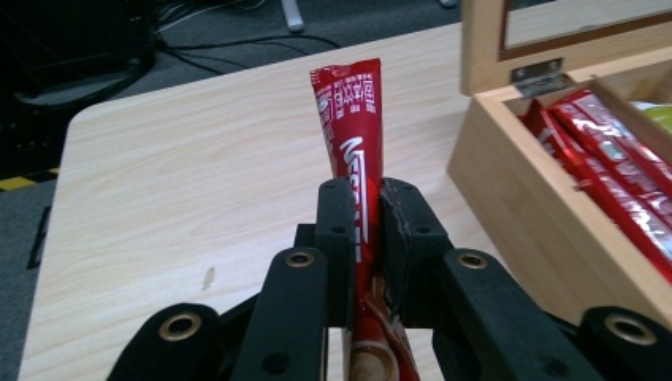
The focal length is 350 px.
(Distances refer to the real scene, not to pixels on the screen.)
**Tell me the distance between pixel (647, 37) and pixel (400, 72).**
Around 18.6 centimeters.

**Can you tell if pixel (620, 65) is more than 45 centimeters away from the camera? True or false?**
False.

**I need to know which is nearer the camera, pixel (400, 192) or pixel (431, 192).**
Pixel (400, 192).

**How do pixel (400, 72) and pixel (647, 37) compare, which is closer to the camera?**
Pixel (647, 37).

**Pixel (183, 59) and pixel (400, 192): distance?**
Around 167.8 centimeters.

